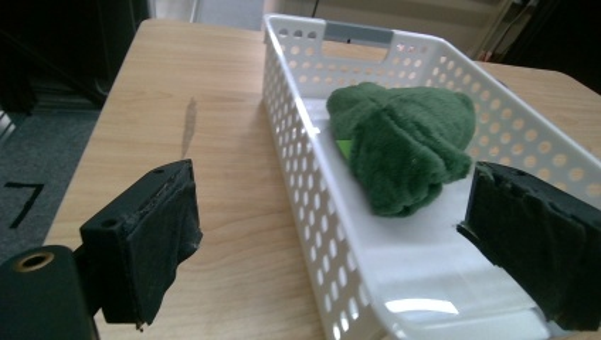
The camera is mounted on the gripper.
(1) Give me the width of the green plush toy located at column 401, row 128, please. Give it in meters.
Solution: It's about 0.104 m across.
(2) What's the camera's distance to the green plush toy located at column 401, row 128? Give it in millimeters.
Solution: Estimated at 219 mm.
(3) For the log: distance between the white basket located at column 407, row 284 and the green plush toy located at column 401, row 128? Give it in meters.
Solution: I'd say 0.107 m.
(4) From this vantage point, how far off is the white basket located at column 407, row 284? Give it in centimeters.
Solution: Maybe 20.6 cm.
